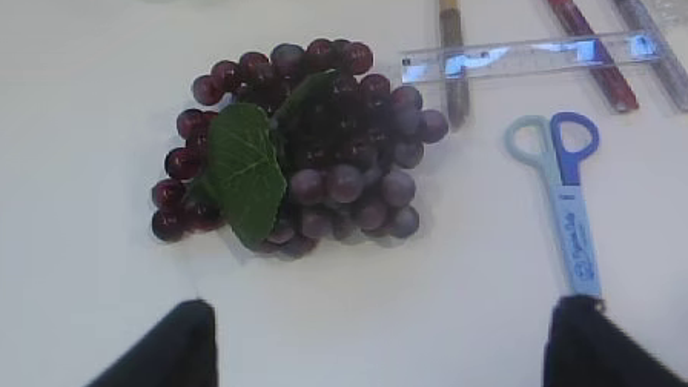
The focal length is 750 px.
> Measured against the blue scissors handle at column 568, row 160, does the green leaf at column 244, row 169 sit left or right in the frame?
left
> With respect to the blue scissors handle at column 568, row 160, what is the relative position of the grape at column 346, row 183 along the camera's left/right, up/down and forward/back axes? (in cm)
left 12.6 cm, down 1.0 cm, back 6.8 cm
